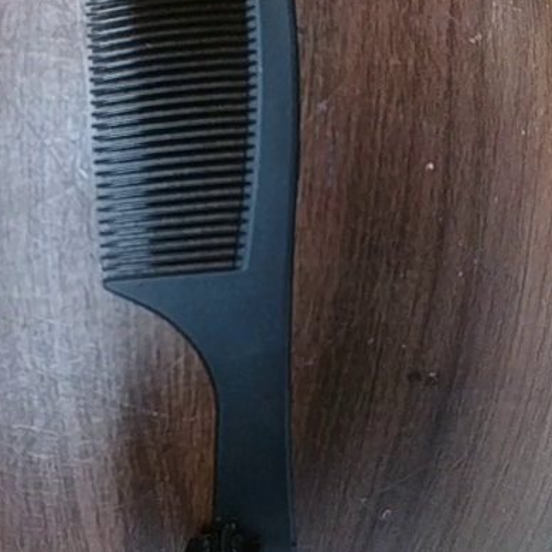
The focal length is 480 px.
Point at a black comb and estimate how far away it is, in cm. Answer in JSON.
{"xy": [191, 37], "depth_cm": 7.1}
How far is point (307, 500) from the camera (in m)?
0.091
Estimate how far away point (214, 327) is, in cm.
8.2
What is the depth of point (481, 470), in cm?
9.0
